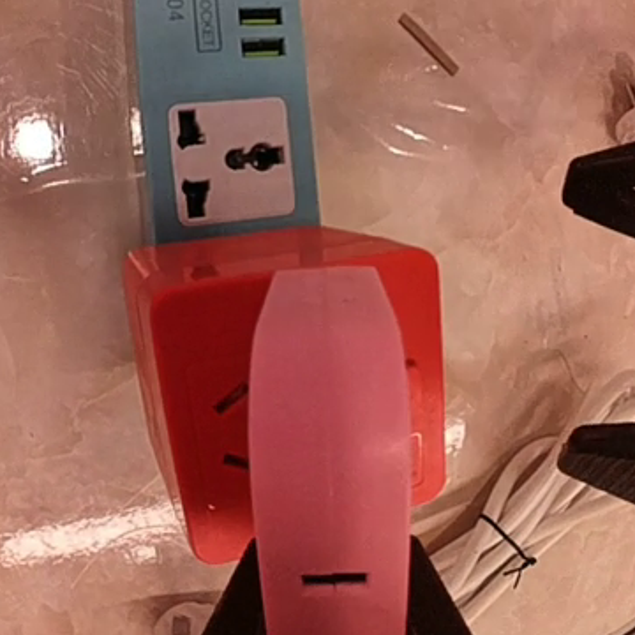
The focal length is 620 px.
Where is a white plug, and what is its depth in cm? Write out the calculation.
Location: (230, 145)
Endpoints: (226, 102), (237, 221)
Span in pixels = √((237 - 226)² + (221 - 102)²) = 120 px
True span ≈ 3.4 cm
Depth = focal length · true span / span in pixels = 620 · 3.4 / 120 = 17.6 cm
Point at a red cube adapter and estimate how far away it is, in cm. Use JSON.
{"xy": [194, 293], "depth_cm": 10.5}
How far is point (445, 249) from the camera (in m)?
0.23
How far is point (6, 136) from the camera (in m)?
0.17
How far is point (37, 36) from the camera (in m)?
0.18
